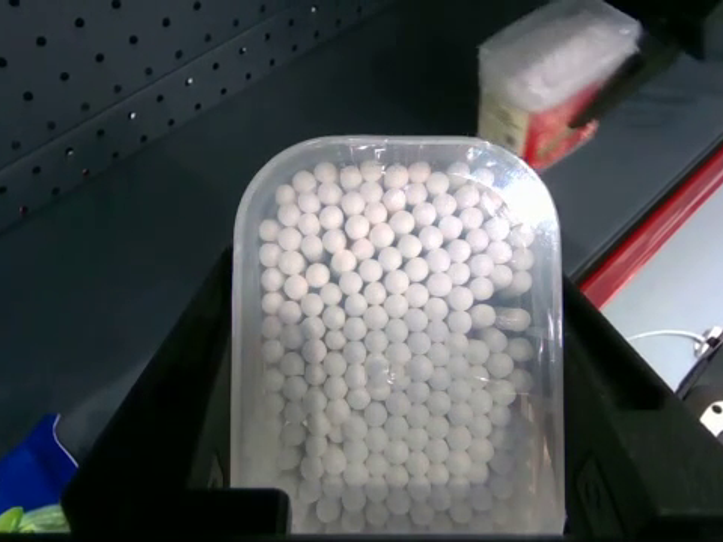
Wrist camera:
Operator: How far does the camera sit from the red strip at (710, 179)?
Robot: ~0.400 m
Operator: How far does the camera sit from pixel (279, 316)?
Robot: ~0.104 m
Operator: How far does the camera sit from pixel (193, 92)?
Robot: ~0.359 m
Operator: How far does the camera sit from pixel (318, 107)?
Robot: ~0.399 m
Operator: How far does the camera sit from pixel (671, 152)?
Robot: ~0.399 m
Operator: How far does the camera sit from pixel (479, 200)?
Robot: ~0.109 m
